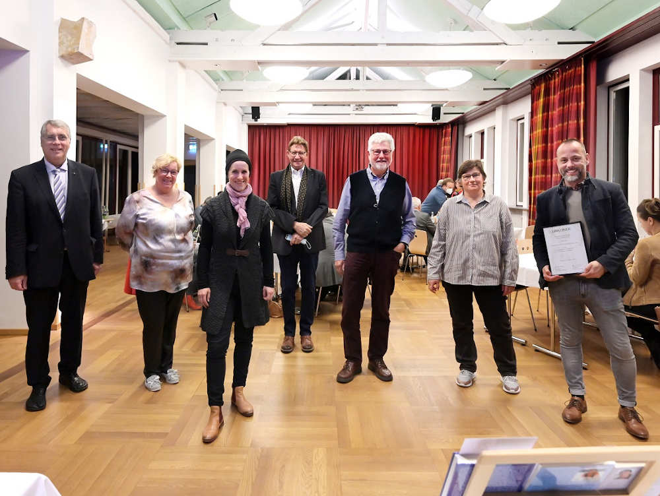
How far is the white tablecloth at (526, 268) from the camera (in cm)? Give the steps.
Edge pixels: (529, 253), (529, 287)
Physical size: about 27.2 cm
Size in pixels = 287 - 253 = 34 px
Focal length: about 510 px
Distance = focal length * physical size / size in pixels = 510 * 27.2 / 34 = 408.0 cm
